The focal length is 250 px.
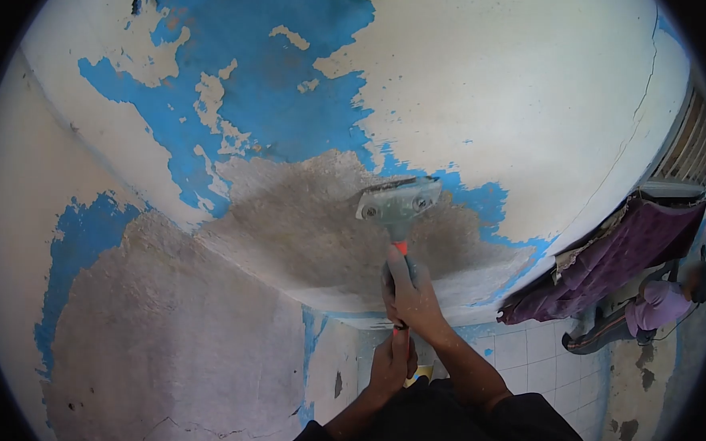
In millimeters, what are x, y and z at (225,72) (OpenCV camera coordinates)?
(-106, -124, 158)

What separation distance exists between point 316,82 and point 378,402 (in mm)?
432

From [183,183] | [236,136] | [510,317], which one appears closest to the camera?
[236,136]

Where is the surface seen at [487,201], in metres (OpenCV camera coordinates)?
(0.185, -0.027, 0.304)

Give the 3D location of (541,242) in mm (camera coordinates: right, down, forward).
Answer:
(389, 42, 399)

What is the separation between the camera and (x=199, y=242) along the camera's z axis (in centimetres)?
46.3

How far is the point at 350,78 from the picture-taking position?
172mm

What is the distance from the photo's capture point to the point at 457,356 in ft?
0.951

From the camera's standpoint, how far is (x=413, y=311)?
0.922 ft

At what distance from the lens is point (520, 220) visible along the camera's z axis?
336 mm

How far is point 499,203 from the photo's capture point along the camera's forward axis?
30.4cm

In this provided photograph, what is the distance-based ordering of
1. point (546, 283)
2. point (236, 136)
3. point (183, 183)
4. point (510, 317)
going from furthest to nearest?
point (510, 317)
point (546, 283)
point (183, 183)
point (236, 136)

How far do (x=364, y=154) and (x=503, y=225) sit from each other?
269 mm

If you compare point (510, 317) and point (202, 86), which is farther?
point (510, 317)

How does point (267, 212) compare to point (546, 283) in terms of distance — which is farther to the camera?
point (546, 283)

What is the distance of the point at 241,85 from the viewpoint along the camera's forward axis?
6.76 inches

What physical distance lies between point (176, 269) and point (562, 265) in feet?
2.794

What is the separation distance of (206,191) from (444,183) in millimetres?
323

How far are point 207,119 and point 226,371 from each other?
56.2 centimetres

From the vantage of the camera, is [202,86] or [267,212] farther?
[267,212]

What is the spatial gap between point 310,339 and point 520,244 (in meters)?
0.904

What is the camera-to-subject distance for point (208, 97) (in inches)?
6.99

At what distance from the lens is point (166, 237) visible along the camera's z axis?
375 millimetres
